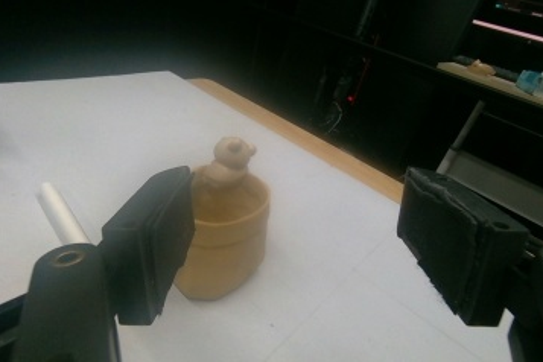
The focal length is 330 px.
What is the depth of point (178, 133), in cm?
44.8
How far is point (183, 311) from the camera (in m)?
0.233
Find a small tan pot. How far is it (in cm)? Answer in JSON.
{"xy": [224, 259], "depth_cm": 22.1}
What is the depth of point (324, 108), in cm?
197.1
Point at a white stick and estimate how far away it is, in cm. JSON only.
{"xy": [66, 225], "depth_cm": 26.6}
